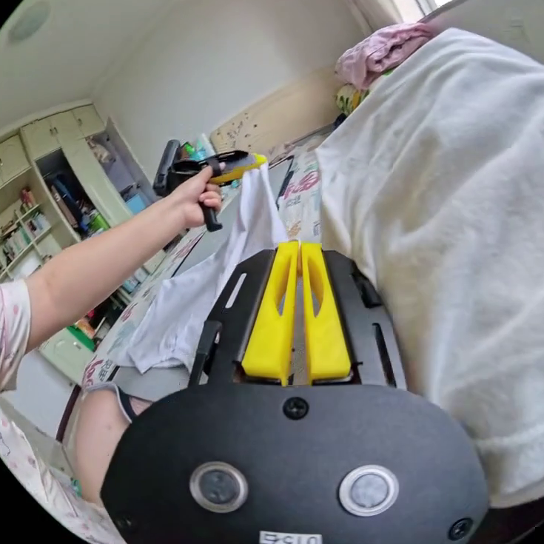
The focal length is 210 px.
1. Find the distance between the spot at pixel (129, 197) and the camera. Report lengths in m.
2.590m
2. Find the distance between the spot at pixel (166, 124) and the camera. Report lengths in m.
2.019m
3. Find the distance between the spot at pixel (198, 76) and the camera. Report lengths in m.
1.594m
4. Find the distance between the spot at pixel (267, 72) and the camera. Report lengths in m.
1.482m
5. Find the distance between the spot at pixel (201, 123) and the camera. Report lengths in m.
1.961m
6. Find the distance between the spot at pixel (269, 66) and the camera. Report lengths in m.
1.441m
